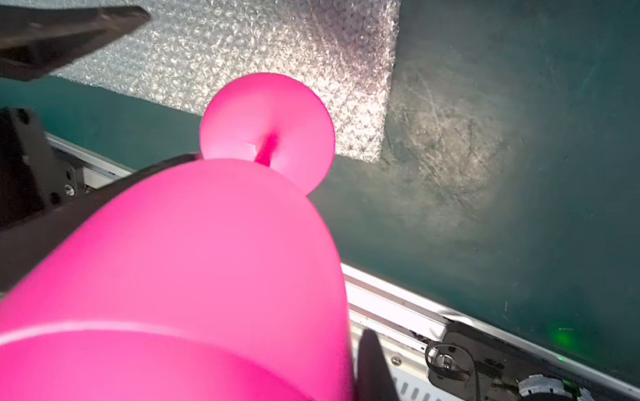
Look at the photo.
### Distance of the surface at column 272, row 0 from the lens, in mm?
Relative to the camera, the surface at column 272, row 0 sits at a depth of 275 millimetres.

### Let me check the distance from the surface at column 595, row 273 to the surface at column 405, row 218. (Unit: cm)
Straight-line distance, the surface at column 595, row 273 to the surface at column 405, row 218: 13.8 centimetres.

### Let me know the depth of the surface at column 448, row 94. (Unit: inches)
The surface at column 448, row 94 appears at a camera distance of 10.2 inches.

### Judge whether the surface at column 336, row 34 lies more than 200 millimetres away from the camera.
yes

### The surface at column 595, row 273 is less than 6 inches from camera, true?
no

